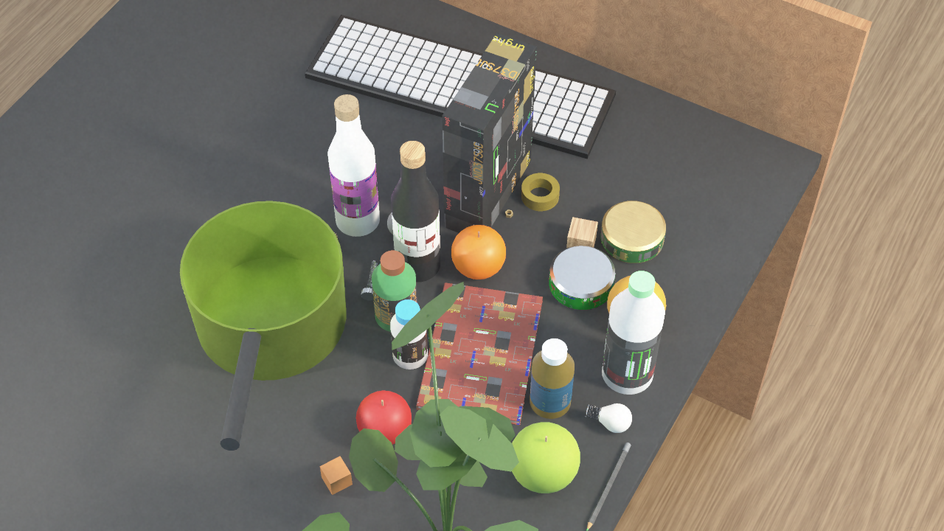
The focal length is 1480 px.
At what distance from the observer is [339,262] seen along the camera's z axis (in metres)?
1.86

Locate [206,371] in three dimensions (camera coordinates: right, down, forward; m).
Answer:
(-0.336, 0.134, 1.873)

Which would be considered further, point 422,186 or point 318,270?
point 318,270

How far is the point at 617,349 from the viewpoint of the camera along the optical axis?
1.78 metres

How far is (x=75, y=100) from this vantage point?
214.6cm

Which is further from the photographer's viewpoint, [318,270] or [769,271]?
[769,271]

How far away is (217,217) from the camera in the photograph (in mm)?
1876

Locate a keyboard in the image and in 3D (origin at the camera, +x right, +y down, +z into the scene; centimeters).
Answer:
[442, 74], at (-4.3, -27.7, 215.7)

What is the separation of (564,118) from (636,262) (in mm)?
261

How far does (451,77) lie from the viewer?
2155 millimetres

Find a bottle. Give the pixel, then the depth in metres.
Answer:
(352, 172), 1.892 metres

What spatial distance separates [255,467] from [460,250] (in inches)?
15.05

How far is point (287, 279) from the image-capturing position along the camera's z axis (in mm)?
1953

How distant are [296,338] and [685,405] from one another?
1.08 m

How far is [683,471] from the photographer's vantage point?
2.61 meters

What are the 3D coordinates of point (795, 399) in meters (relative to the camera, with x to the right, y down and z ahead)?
(0.587, 0.243, 2.695)

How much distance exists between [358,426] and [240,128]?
544mm

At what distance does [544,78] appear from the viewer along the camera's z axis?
215.4cm
